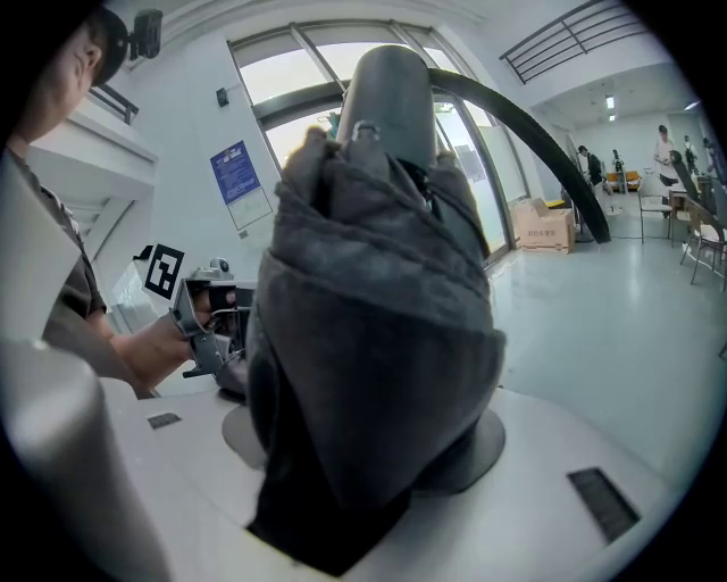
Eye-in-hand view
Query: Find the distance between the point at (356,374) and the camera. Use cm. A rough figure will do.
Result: 6 centimeters
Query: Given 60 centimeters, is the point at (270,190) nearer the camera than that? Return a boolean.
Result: false
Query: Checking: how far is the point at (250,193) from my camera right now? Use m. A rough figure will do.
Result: 1.04 meters
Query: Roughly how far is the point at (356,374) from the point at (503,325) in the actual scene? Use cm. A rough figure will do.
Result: 168 centimeters
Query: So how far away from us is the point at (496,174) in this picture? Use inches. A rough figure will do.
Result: 75 inches
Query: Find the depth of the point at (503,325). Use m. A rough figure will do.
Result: 1.21 meters
